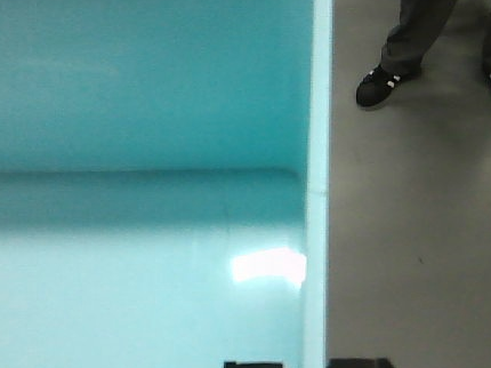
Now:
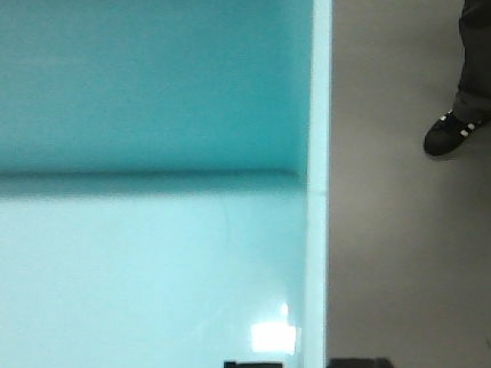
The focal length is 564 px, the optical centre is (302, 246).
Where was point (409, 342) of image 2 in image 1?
[397, 295]
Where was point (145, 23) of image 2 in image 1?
out of view
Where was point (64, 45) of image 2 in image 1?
out of view
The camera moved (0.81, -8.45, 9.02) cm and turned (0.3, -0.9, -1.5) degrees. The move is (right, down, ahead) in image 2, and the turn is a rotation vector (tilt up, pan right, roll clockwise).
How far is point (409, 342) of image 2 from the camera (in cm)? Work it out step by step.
In image 1: (397, 295)
Lens distortion: small
Corrected for the turn = (397, 295) rotated by (-0.3, 0.9, 1.5) degrees = (405, 301)
Parallax in y = 301 - 342 = -41 px
Pixels from centre = 301 - 246 = 55 px
Depth = (focal length * move down - pixels from centre * move ahead) / parallax = (564 * (-8.45) - 55 * 9.02) / (-41) = (-4765.8 - 496.1) / (-41) = -5261.9 / (-41) = 128.3 cm
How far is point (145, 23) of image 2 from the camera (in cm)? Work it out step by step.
In image 1: out of view, so can't triangulate
Depth ≈ 20.4 cm
